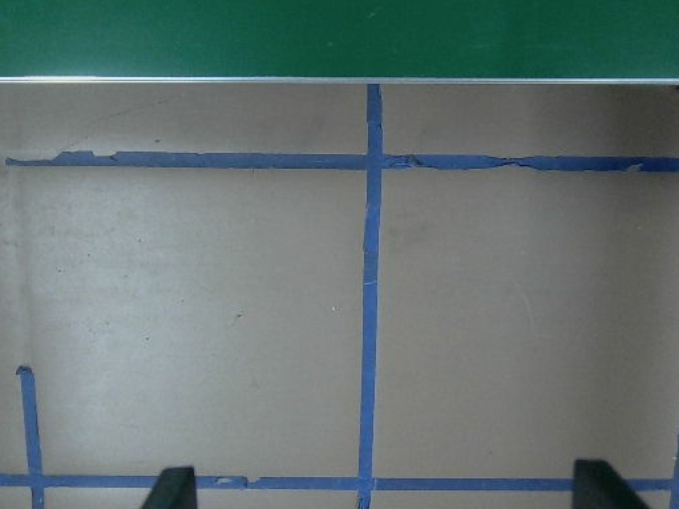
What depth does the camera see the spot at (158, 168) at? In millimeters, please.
Its depth is about 417 millimeters.
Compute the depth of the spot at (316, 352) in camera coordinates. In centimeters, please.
About 44.3 centimeters.
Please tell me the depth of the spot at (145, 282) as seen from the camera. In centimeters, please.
About 43.2 centimeters from the camera.
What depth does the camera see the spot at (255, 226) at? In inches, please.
Close to 16.7 inches.
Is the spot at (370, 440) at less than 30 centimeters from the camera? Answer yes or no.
No
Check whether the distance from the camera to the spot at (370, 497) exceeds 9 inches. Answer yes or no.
Yes
